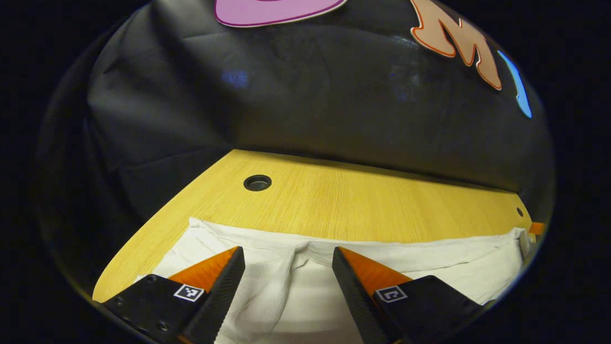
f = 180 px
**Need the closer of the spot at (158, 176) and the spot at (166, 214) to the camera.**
the spot at (166, 214)

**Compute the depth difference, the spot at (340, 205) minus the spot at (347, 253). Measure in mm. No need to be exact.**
150 mm

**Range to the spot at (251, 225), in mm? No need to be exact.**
234 mm

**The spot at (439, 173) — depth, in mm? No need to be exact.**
338 mm

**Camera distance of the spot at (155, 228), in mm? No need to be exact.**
194 mm

